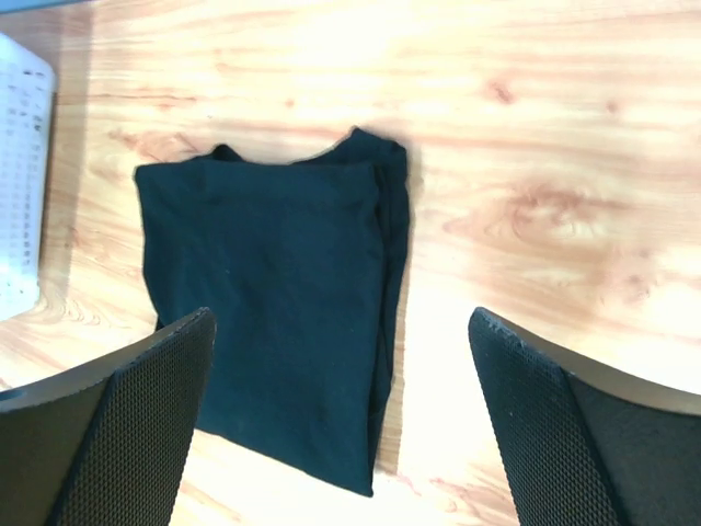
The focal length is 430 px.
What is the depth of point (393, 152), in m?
0.262
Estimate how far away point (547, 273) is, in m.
0.233
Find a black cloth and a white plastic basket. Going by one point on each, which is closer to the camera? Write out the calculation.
Black cloth: at (290, 249), depth: about 28.4 cm
White plastic basket: at (27, 81), depth: about 42.4 cm
Compare the depths: 28.4 < 42.4
Closer to the camera: black cloth
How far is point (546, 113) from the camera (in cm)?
23.0
